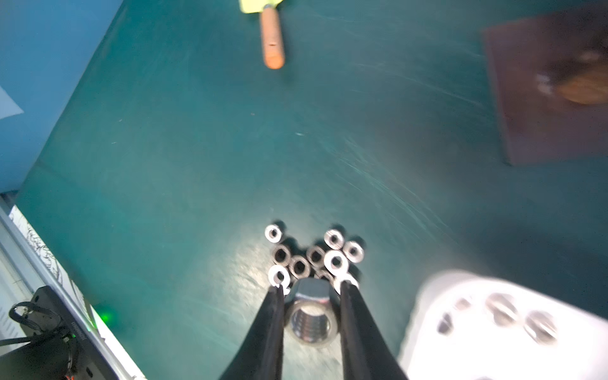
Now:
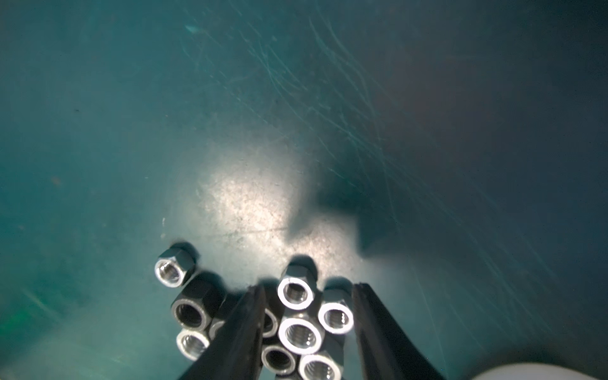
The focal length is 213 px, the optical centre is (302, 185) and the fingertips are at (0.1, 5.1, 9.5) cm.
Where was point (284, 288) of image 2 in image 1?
[330, 237]
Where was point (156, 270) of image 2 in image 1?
[265, 231]
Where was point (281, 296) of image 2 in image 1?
[327, 242]
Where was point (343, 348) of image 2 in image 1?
[357, 269]
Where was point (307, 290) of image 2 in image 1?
[340, 239]
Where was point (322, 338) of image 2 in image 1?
[348, 264]
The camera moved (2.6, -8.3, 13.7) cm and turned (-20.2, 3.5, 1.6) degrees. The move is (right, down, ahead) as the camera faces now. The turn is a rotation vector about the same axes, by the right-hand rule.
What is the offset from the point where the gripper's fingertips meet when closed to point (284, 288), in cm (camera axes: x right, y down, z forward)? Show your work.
Match in image 1: (330, 237)
Lens distortion: small
With the camera's turn undone = (330, 237) rotated by (20.2, -3.5, -1.6) degrees = (317, 160)
Shift in y = 160 - 288 = -128 px
Pixels from centre = 160 - 185 = -25 px
Depth = (focal length × move down - pixels from centre × move ahead) / shift = (213 × (-8.3) - (-25) × 13.7) / (-128) = (-1767.9 - (-342.5)) / (-128) = -1425.4 / (-128) = 11.1 cm
Right of the camera ≈ -0.9 cm
Down from the camera ≈ 5.1 cm
Offset = (right, down, depth) - fingertips = (-0.9, 5.1, 11.1) - (0.1, 5.1, 9.5) = (-1.0, 0.0, 1.6) cm
Between the fingers? no
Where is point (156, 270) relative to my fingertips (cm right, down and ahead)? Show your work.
Match in image 1: (265, 231)
Lens distortion: small
With the camera's turn undone = (265, 231) rotated by (20.2, -3.5, -1.6) degrees = (252, 156)
Shift in y = 156 - 270 = -114 px
Pixels from centre = 156 - 185 = -29 px
Depth = (focal length × move down - pixels from centre × move ahead) / shift = (213 × (-8.3) - (-29) × 13.7) / (-114) = (-1767.9 - (-397.3)) / (-114) = -1370.6 / (-114) = 12.0 cm
Right of the camera ≈ -8.3 cm
Down from the camera ≈ 4.5 cm
Offset = (right, down, depth) - fingertips = (-8.3, 4.5, 12.0) - (0.1, 5.1, 9.5) = (-8.4, -0.6, 2.5) cm
Between the fingers? no
